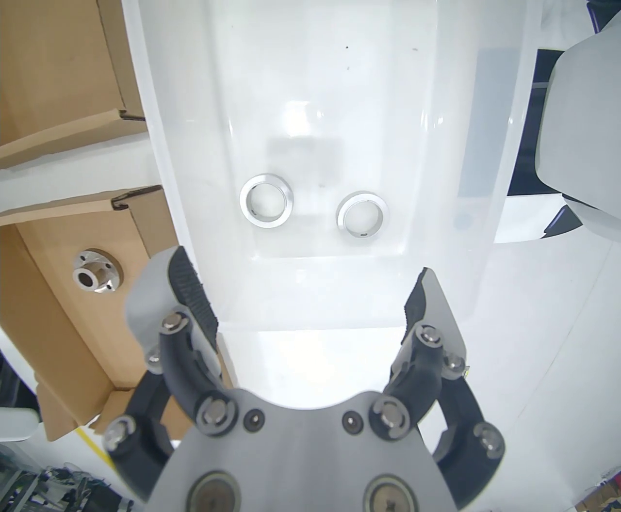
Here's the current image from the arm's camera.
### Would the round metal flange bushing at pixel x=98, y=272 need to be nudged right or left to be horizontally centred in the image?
Right.

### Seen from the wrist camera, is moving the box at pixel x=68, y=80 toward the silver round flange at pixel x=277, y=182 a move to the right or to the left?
Right.

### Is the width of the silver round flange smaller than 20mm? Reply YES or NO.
NO.

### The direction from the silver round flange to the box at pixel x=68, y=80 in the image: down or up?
Up.

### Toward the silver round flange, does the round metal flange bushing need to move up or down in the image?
Up.

